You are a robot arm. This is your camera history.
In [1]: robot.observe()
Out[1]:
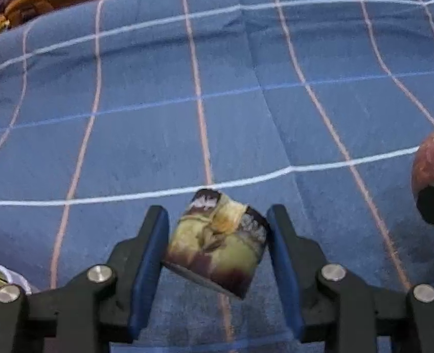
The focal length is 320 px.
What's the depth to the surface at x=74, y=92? ~10.2 inches
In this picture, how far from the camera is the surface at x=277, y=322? ~5.1 inches
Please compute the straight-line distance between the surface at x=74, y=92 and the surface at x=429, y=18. ~15.0 inches
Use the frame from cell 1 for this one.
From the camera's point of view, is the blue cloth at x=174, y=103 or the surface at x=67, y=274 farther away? The blue cloth at x=174, y=103
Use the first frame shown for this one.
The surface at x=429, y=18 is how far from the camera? ~9.9 inches
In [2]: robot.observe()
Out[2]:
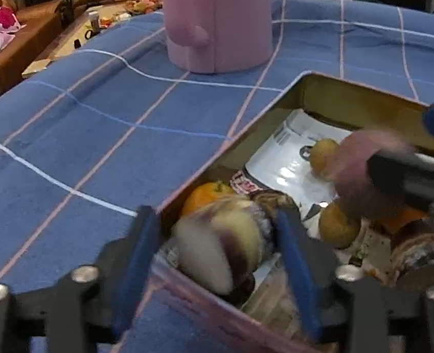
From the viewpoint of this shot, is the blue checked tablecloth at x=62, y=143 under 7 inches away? Nope
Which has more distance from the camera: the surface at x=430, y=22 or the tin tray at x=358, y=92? The surface at x=430, y=22
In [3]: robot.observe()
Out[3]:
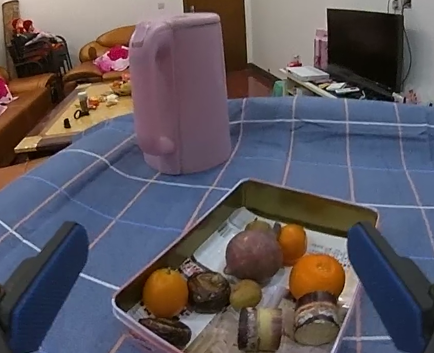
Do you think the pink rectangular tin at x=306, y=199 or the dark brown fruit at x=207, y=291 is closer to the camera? The dark brown fruit
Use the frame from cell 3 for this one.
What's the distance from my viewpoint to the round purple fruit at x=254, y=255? ~9.7 inches
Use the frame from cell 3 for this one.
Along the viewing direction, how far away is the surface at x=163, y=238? ~12.8 inches
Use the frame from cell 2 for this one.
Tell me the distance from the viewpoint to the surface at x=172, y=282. ~4.8 inches
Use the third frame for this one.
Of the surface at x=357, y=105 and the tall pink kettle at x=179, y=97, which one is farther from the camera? The surface at x=357, y=105
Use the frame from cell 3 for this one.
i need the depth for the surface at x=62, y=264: ~3.5 inches
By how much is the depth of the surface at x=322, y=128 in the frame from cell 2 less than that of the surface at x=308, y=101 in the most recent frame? 9.9 inches
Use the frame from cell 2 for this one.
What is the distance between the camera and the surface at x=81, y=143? ~9.9 inches
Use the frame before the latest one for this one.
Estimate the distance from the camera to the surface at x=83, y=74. ~12.2 inches
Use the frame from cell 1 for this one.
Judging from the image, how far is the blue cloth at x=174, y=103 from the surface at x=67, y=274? ~6.0 inches
